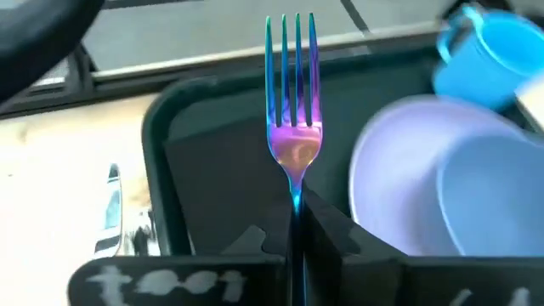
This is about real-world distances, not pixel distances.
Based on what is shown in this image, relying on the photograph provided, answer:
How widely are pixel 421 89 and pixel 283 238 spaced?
1.254ft

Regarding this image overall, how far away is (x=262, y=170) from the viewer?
0.935 feet

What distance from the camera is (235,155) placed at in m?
0.288

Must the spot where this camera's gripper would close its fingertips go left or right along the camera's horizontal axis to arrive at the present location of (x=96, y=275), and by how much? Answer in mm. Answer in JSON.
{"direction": "left", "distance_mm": 33}

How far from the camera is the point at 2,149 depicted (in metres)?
0.254

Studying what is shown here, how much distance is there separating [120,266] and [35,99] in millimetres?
325

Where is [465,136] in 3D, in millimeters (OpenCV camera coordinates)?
(168, -17, 239)

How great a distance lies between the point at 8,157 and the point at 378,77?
0.421 m

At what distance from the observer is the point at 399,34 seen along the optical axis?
1.341 feet

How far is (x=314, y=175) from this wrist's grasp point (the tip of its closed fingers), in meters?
0.187

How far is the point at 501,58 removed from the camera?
0.317 meters

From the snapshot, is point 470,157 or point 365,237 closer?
point 365,237

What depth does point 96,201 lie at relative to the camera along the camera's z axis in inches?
9.82

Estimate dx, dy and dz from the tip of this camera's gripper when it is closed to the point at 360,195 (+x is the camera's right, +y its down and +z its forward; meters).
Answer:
(0.075, 0.020, 0.161)

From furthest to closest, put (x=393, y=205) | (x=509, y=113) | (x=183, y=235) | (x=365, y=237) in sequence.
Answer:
(x=509, y=113) → (x=393, y=205) → (x=183, y=235) → (x=365, y=237)

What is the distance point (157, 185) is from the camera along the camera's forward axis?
240 mm

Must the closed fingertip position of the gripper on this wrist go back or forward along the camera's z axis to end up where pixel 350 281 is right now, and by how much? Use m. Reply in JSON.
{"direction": "back", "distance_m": 0.052}

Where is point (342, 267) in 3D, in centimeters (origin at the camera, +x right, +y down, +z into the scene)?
(1.5, 2.5, 6.0)

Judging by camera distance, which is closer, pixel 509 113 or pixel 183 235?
pixel 183 235

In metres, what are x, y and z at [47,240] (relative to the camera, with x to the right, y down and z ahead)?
(-0.192, 0.072, 0.230)

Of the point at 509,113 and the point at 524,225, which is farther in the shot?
the point at 509,113

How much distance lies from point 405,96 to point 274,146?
0.319m

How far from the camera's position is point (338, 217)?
81 millimetres

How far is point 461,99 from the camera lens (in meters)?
0.335

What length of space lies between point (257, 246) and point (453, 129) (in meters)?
0.331

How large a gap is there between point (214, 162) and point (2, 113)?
21.1cm

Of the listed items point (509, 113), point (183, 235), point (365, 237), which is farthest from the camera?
point (509, 113)
